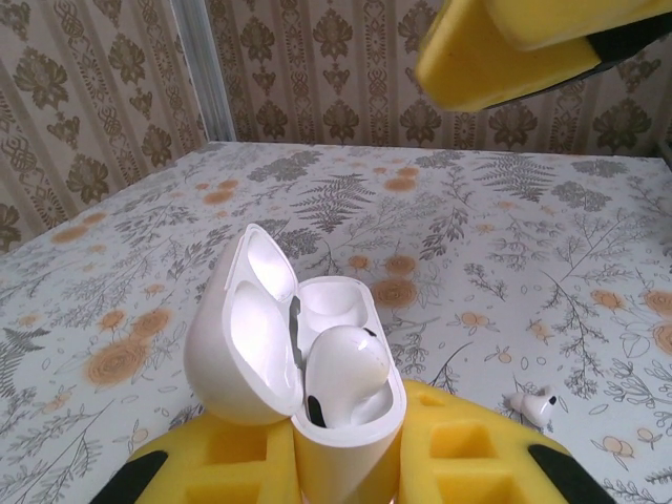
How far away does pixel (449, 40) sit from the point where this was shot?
It's roughly 11.6 centimeters from the lens.
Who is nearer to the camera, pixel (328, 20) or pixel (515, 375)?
Pixel (515, 375) is closer to the camera.
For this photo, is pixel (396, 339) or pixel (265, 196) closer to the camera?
pixel (396, 339)
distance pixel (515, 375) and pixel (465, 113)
Looks like 48.1 centimeters.
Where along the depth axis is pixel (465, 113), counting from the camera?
Depth: 63.3 centimeters.
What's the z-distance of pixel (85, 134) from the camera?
Close to 57.9 centimeters.
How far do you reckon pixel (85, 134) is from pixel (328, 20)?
Looks like 40.0 centimeters.
